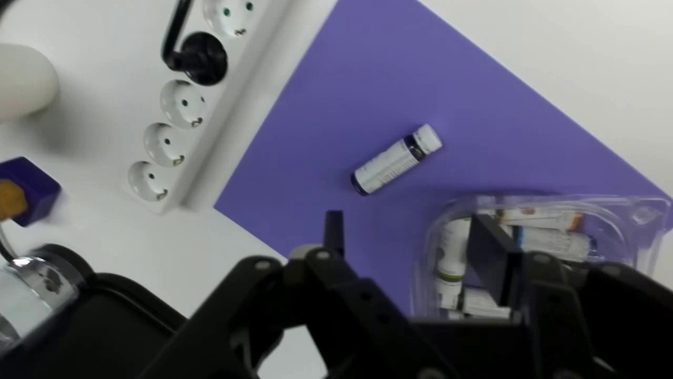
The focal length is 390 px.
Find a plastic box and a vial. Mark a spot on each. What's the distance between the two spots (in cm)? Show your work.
Plastic box: pixel (587, 228), depth ≈ 31.5 cm
Vial: pixel (410, 150), depth ≈ 30.8 cm
Gap in the image plane ≈ 15.8 cm
Depth gap = 31.5 - 30.8 = 0.7 cm
Total distance = sqrt(gap in the image plane^2 + depth gap^2) = sqrt(15.8^2 + 0.7^2) = 15.8 cm
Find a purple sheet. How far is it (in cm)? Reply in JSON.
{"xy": [393, 74], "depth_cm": 31.0}
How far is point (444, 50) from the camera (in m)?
0.30
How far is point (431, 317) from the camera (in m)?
0.39
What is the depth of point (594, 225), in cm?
31.3
